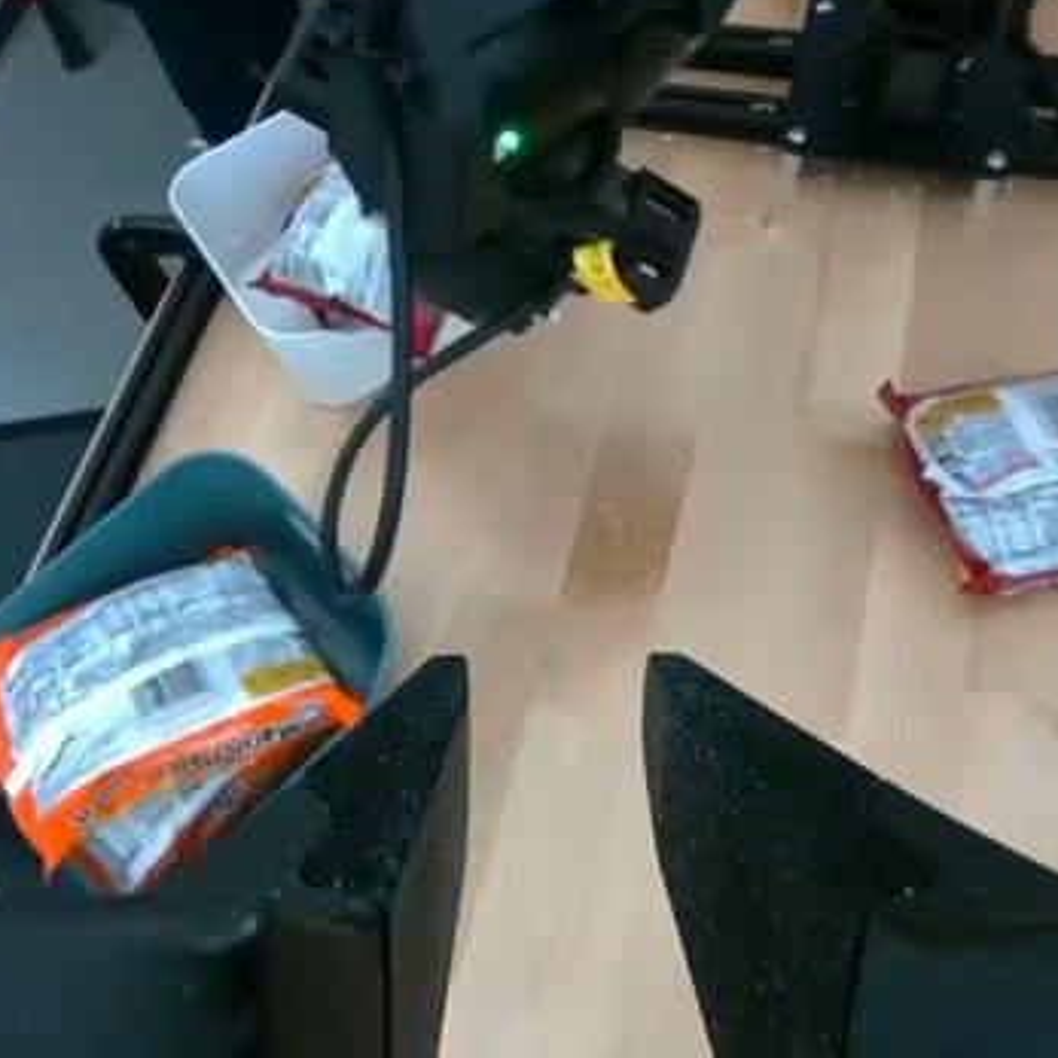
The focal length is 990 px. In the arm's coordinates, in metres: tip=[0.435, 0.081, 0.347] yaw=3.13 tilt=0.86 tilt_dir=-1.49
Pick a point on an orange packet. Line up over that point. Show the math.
Orange packet: at (163, 693)
Going straight down, the gripper lands at: (582, 966)
Error right in the image: about -0.158 m
Error up in the image: about 0.093 m
Image right, in the arm's axes = (cos(yaw), sin(yaw)) = (cos(3.13), sin(3.13)) = (-1.000, 0.012)
Image up, in the arm's axes = (-sin(yaw), cos(yaw)) = (-0.012, -1.000)
Move = error right * image right + error up * image up = -0.158 * (-1.000, 0.012) + 0.093 * (-0.012, -1.000) = (0.157, -0.095) m
Target = tip + move = (0.435, 0.081) + (0.157, -0.095) = (0.592, -0.014) m
Length of the move = sqrt(0.157^2 + (-0.095)^2) = 0.184 m
Lined up before moving (within 0.02 m)? 0.184 >= 0.02, so no
